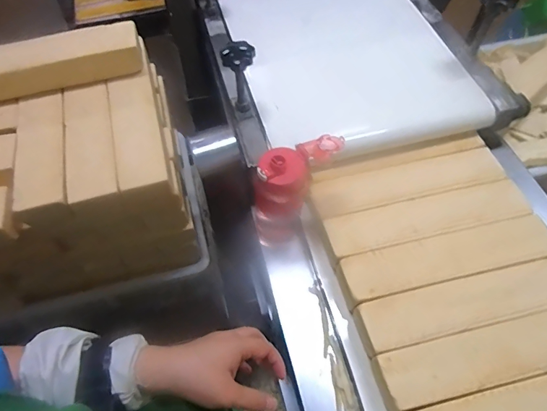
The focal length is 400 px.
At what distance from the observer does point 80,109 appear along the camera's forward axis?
67.0cm

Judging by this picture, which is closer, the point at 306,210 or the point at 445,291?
the point at 445,291

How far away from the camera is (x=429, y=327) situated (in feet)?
2.050

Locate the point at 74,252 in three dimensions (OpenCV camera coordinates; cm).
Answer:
(-35.9, 8.6, 70.7)

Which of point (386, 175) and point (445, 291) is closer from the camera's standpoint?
point (445, 291)

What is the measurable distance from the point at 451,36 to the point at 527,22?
0.777 m

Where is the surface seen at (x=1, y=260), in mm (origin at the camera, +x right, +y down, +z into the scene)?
(-465, 94, 657)

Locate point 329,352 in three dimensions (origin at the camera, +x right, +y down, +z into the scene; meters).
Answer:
(0.087, 0.232, 0.648)

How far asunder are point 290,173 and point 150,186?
0.211 metres

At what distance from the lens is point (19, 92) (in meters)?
0.666

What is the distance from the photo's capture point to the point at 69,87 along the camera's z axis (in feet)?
2.258

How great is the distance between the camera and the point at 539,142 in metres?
0.945

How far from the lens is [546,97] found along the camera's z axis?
991mm

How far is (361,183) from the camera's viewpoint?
0.755m

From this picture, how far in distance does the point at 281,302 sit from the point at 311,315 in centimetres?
5.5

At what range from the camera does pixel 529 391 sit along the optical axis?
57.9 centimetres

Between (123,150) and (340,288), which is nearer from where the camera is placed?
(123,150)

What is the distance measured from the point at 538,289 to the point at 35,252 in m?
0.816

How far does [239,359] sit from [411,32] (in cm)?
79.3

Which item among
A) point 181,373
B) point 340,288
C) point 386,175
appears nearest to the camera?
point 181,373

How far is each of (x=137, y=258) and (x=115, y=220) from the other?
0.143 meters

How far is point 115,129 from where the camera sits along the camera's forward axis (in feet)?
2.107

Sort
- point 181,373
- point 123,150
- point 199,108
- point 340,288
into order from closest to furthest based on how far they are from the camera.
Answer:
point 181,373, point 123,150, point 340,288, point 199,108
